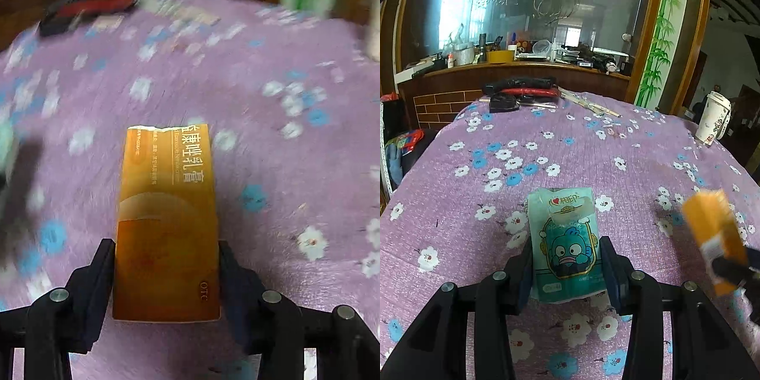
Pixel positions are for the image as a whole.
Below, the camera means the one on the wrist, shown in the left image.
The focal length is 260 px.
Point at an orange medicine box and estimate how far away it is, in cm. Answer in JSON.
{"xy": [166, 221], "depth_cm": 11.3}
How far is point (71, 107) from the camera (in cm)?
25.7
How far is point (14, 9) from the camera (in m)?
0.677
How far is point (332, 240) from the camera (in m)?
0.153
